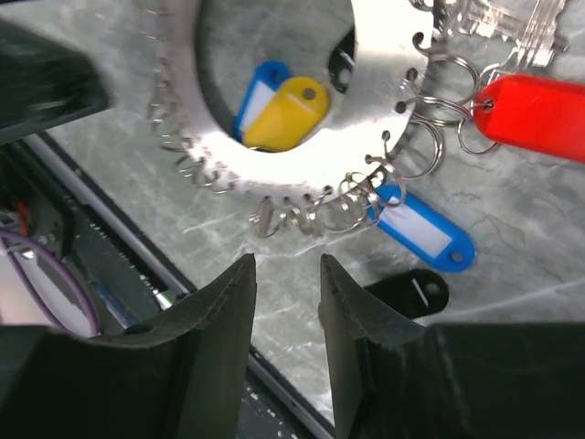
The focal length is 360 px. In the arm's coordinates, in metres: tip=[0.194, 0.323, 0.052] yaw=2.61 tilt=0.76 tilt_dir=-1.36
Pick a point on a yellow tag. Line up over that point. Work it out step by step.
Yellow tag: at (299, 104)
Where the gripper would land: (328, 234)
Offset right in the picture ~ -0.011 m
Offset up in the picture ~ 0.061 m
Picture right, in the arm's axes = (cos(yaw), sin(yaw)) = (cos(2.61), sin(2.61)) = (-0.862, 0.507)
Picture up, in the arm's axes = (-sin(yaw), cos(yaw)) = (-0.507, -0.862)
Move = offset right * picture right + offset up * picture up = -0.011 * (-0.862, 0.507) + 0.061 * (-0.507, -0.862) = (-0.021, -0.058) m
Target = tip + move = (0.194, 0.323) + (-0.021, -0.058) = (0.173, 0.265) m
Length of the move = sqrt((-0.021)**2 + (-0.058)**2) = 0.062 m
Lined up already (within 0.02 m)? 0.062 >= 0.02, so no
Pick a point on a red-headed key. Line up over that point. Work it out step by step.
Red-headed key: at (537, 113)
Where the gripper would land: (328, 234)
Offset right in the picture ~ 0.076 m
Offset up in the picture ~ 0.060 m
Picture right, in the arm's axes = (cos(yaw), sin(yaw)) = (cos(2.61), sin(2.61)) = (-0.862, 0.507)
Picture up, in the arm's axes = (-sin(yaw), cos(yaw)) = (-0.507, -0.862)
Move = offset right * picture right + offset up * picture up = 0.076 * (-0.862, 0.507) + 0.060 * (-0.507, -0.862) = (-0.096, -0.013) m
Target = tip + move = (0.194, 0.323) + (-0.096, -0.013) = (0.098, 0.310) m
Length of the move = sqrt((-0.096)**2 + (-0.013)**2) = 0.097 m
Lined up already (within 0.02 m)? 0.097 >= 0.02, so no
